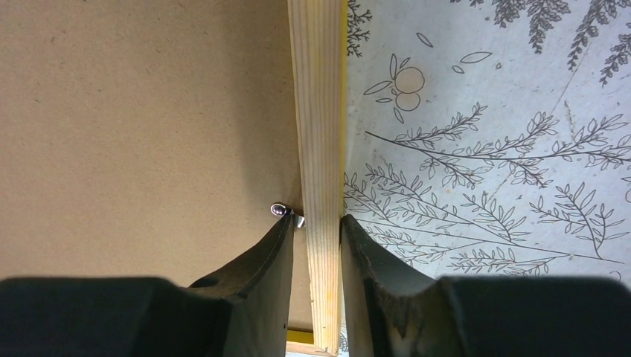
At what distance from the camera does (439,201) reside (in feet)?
0.47

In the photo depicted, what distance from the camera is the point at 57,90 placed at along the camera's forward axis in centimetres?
13.3

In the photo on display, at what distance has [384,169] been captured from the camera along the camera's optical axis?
137 millimetres

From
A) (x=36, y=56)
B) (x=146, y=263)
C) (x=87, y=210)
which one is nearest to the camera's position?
(x=36, y=56)

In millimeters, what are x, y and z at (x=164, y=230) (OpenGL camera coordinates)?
(-86, -27, -179)

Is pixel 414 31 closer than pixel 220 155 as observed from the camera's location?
Yes

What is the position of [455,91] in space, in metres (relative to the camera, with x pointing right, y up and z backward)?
(0.048, 0.032, -0.113)

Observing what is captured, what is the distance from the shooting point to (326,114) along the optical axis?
0.12 m

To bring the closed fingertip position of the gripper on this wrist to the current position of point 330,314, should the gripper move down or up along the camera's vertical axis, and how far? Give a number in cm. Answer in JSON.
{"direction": "down", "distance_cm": 5.7}

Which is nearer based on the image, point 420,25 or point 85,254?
point 420,25

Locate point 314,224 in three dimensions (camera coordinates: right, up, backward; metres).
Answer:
(-0.002, -0.019, -0.147)

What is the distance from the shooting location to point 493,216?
5.68 inches

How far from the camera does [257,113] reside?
0.13 metres

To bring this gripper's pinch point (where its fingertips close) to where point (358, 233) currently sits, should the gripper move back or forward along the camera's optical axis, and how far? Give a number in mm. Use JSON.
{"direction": "back", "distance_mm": 35}

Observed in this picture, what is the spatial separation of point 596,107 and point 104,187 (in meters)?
0.21

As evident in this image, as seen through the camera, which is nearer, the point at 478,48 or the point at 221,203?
the point at 478,48

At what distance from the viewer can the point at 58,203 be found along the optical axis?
0.18 meters

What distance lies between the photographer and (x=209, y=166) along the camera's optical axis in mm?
147

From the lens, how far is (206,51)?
0.12 m

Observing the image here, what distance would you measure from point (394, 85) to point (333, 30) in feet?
0.10

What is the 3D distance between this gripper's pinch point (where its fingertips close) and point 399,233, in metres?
0.04

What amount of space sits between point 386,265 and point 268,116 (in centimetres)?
7.4

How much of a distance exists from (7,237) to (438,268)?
0.874 feet

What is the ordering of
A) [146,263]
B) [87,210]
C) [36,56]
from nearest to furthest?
[36,56] < [87,210] < [146,263]

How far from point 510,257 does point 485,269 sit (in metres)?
0.01

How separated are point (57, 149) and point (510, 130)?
0.655 feet

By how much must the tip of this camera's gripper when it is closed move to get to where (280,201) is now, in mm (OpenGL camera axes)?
(-17, 9, -4)
